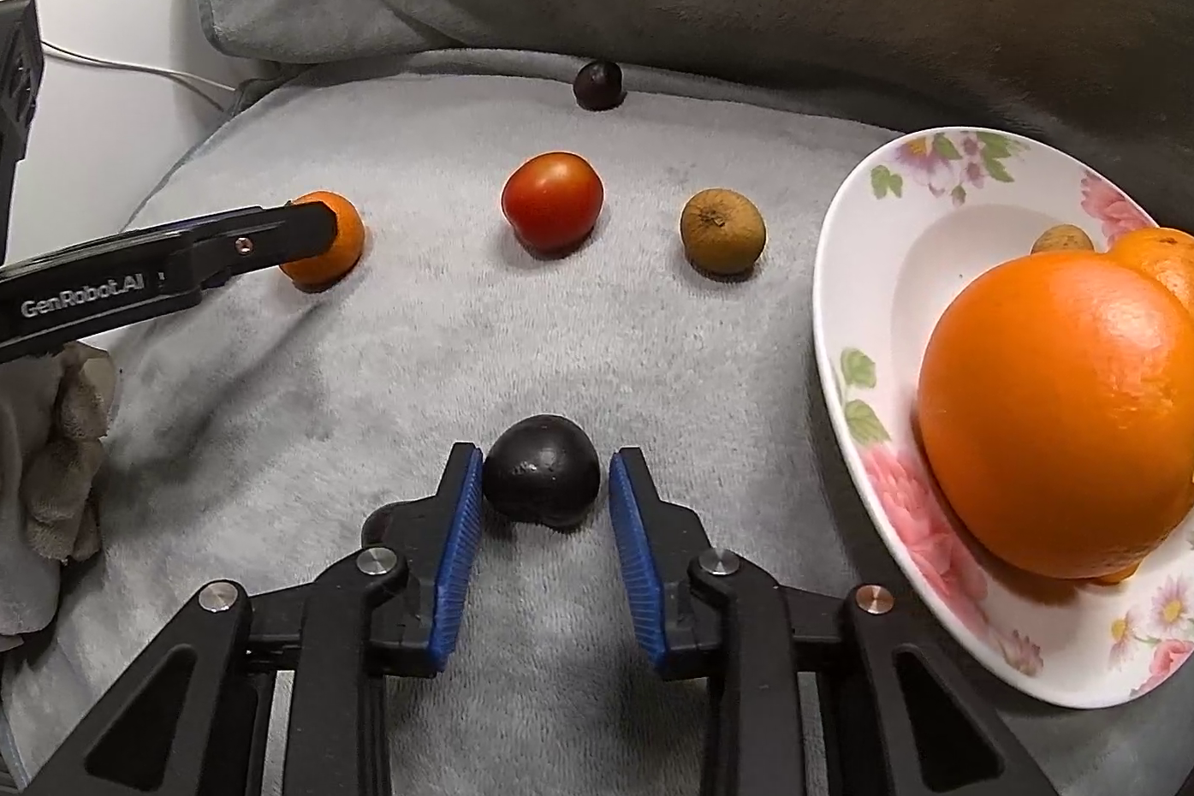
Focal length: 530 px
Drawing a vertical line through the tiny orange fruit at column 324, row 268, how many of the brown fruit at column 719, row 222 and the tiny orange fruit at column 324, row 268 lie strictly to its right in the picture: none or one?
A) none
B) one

B

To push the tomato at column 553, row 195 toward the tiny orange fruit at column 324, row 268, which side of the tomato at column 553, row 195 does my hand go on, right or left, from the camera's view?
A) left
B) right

B

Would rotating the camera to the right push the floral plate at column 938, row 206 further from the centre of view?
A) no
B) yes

A

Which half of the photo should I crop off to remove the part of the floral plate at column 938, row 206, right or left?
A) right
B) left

A

